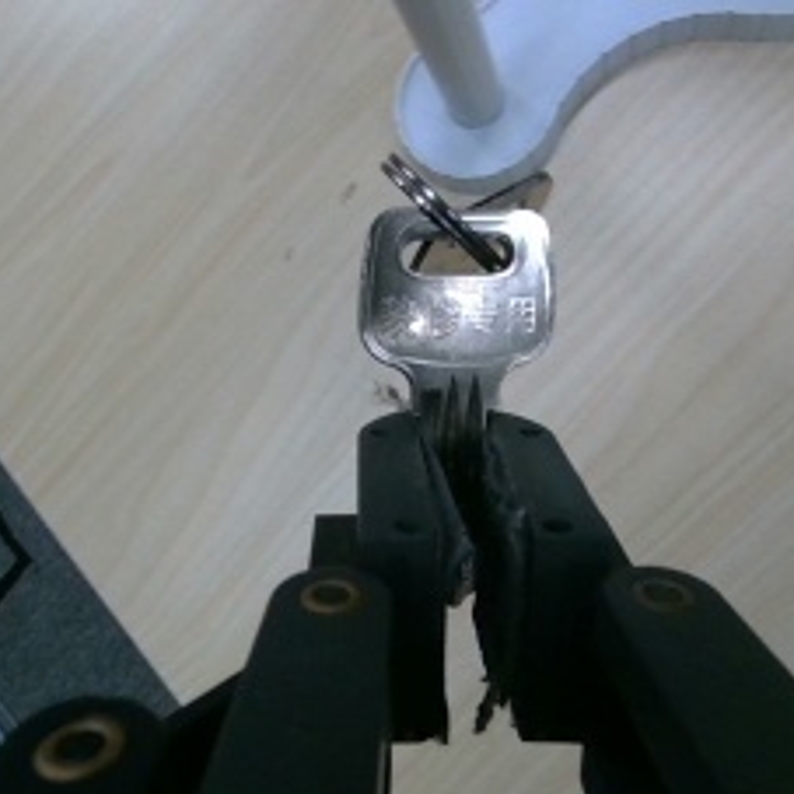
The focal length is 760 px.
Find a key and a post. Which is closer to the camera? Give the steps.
Key: at (452, 316), depth ≈ 11.4 cm
Post: at (452, 78), depth ≈ 23.3 cm
Comparison: 11.4 < 23.3
Closer to the camera: key
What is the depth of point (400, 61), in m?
0.287
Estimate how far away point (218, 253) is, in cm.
30.6
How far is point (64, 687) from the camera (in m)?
1.052
